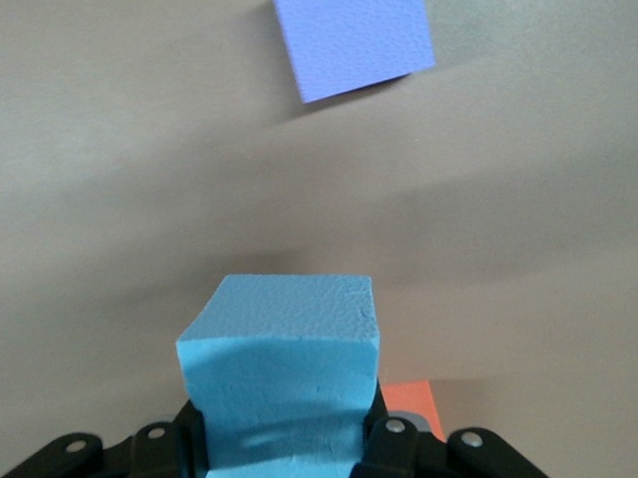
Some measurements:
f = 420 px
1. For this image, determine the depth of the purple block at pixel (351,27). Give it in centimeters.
17.7
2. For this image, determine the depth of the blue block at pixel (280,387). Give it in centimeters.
11.8
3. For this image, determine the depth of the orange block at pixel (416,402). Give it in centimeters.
29.3
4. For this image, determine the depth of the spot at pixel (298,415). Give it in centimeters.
12.0
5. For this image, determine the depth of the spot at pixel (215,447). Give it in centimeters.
12.7
